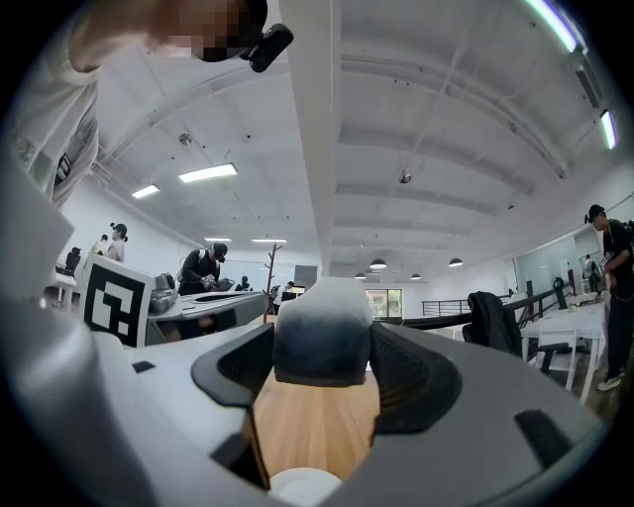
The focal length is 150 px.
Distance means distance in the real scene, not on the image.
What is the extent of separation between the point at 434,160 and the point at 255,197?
14.374 feet

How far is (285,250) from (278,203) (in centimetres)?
236.8

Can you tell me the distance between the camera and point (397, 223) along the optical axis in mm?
4582

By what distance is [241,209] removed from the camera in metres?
4.45

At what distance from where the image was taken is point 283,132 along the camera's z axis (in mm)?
2096

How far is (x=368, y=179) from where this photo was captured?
3.09m

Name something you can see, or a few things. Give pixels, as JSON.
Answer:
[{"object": "plate", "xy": [303, 486]}]

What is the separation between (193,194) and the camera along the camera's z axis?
3.59 m

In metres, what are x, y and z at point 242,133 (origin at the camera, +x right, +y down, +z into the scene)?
(-1.361, -2.098, 2.043)

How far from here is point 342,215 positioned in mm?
4483

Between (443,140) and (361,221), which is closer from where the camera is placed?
(443,140)

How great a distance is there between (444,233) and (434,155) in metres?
3.46

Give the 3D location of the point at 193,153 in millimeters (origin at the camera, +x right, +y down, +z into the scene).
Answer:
(-2663, -2092, 2266)

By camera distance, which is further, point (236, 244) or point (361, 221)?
point (236, 244)

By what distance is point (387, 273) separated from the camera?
272.88 inches

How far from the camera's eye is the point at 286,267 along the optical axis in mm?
5805

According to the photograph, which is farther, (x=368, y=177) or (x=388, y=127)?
(x=368, y=177)

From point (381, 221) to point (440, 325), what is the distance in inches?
166.16
